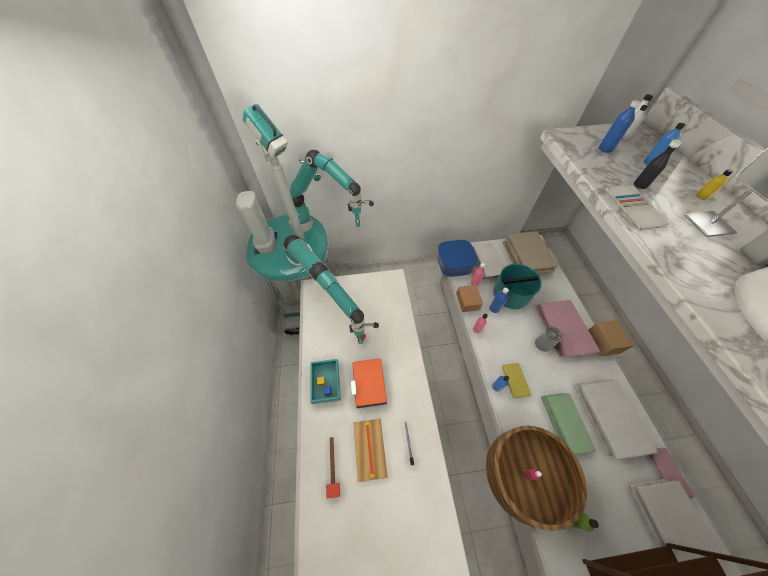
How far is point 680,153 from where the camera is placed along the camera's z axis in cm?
158.5

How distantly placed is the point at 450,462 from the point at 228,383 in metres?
1.496

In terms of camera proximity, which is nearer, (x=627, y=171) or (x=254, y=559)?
(x=627, y=171)

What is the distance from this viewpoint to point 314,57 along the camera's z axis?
4.894 ft

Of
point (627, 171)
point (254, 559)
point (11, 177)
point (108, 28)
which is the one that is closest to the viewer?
point (11, 177)

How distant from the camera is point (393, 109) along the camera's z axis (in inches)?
68.91

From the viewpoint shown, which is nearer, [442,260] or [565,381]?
[565,381]

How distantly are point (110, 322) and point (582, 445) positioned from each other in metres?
2.111

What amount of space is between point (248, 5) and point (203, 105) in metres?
0.597

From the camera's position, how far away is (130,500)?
89.7 centimetres

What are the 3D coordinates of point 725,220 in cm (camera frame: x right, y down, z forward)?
(150.5, -29.8, 130.3)

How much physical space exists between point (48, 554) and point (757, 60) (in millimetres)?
3385

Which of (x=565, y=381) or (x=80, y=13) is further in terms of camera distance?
(x=565, y=381)

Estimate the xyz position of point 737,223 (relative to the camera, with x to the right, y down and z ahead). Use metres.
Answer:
(1.545, -0.282, 1.292)

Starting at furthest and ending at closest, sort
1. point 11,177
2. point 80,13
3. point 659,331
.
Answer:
point 659,331 > point 80,13 > point 11,177

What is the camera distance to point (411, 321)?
5.594 ft

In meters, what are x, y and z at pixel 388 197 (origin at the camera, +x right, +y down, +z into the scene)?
(0.035, -0.698, 2.281)

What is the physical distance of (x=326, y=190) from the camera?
7.062 feet

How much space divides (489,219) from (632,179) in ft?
3.960

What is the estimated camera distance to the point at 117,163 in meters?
0.999

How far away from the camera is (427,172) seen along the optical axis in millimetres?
2142

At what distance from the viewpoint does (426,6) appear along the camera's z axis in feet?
4.556

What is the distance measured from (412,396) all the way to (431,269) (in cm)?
162.4
